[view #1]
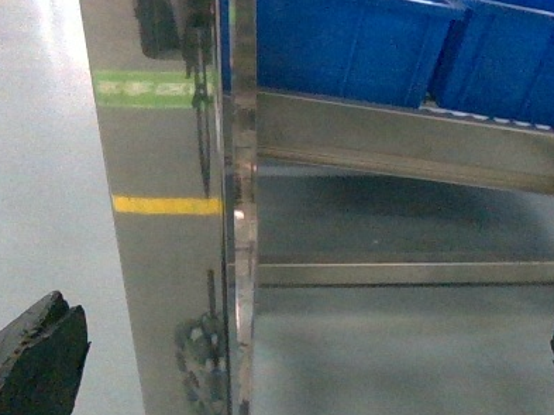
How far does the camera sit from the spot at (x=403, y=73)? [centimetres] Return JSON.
{"answer_cm": 85.4}
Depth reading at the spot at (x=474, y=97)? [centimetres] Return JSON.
{"answer_cm": 88.5}
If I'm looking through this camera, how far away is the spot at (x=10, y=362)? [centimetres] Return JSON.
{"answer_cm": 7.8}
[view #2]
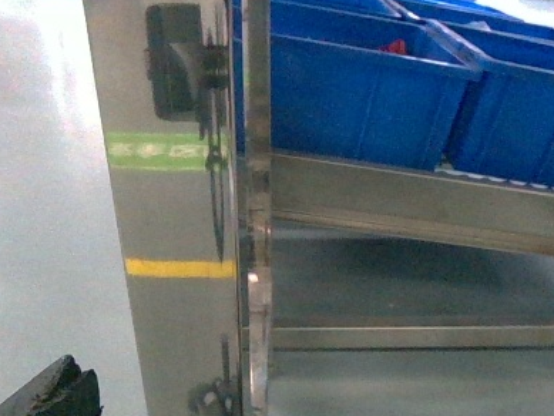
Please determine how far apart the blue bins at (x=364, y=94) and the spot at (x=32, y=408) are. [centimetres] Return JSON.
{"answer_cm": 79.5}
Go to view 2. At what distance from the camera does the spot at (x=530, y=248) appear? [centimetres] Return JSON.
{"answer_cm": 90.2}
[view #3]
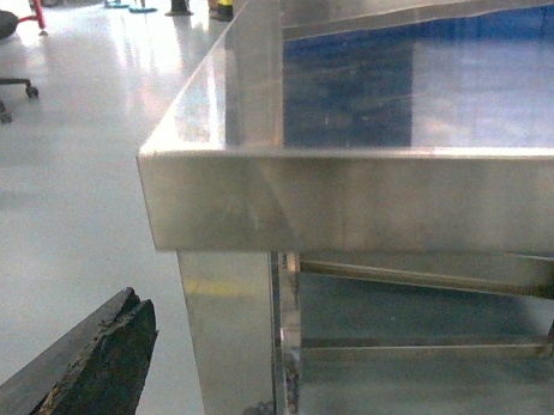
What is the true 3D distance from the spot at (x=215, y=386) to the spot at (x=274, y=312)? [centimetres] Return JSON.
{"answer_cm": 5.2}
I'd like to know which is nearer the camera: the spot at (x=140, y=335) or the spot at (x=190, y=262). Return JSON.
{"answer": "spot at (x=140, y=335)"}
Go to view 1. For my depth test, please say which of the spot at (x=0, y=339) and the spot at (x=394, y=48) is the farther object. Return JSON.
{"answer": "spot at (x=394, y=48)"}
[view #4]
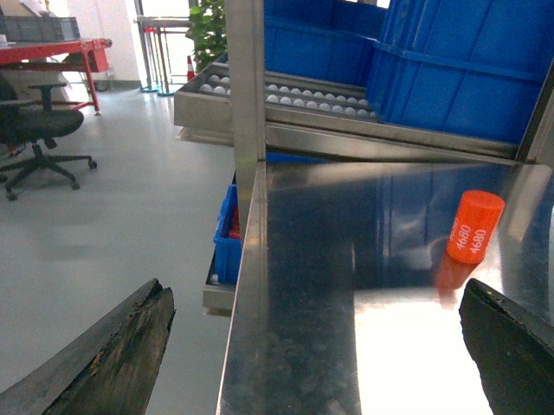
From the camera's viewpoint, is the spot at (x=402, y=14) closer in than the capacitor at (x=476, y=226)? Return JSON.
{"answer": false}
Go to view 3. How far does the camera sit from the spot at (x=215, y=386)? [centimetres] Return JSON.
{"answer_cm": 23.7}
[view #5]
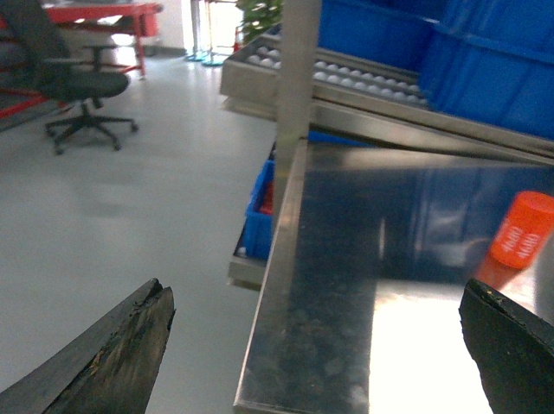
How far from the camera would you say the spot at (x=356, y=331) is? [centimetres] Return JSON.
{"answer_cm": 32.6}
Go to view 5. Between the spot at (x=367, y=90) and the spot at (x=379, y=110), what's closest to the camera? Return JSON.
{"answer": "spot at (x=379, y=110)"}
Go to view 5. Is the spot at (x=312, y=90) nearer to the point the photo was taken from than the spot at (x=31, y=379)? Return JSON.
{"answer": false}
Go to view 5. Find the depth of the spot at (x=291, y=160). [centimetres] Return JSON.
{"answer_cm": 75.6}
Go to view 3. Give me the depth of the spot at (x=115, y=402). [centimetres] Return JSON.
{"answer_cm": 8.7}
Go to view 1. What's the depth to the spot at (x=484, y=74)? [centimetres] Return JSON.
{"answer_cm": 86.3}
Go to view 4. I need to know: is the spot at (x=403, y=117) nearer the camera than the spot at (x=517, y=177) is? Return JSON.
{"answer": false}
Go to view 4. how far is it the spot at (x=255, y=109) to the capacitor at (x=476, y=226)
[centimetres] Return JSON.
{"answer_cm": 45.2}
